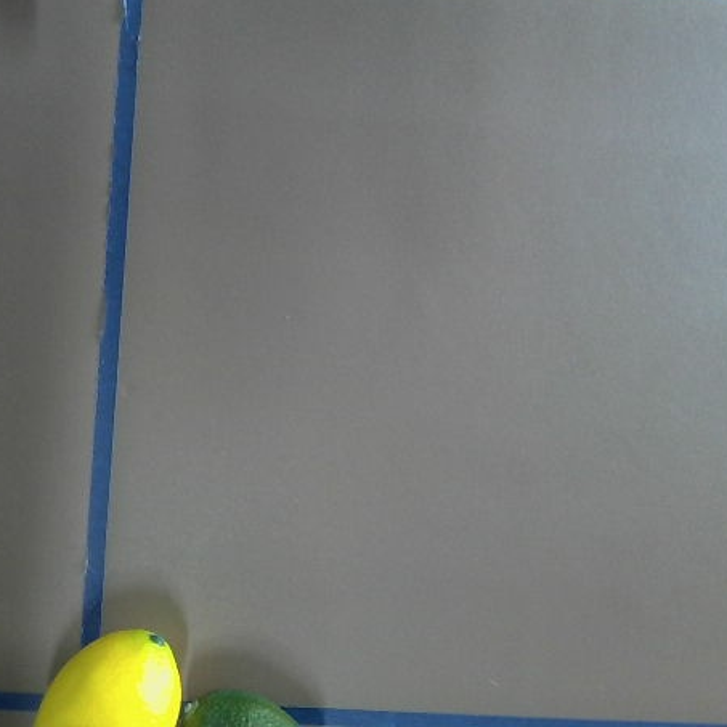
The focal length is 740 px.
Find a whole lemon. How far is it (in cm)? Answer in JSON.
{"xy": [122, 682], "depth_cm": 34.1}
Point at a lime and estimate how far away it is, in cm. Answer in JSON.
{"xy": [233, 702], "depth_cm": 36.5}
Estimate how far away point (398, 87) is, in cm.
37.5
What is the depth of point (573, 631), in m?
0.398
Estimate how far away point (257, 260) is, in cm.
37.8
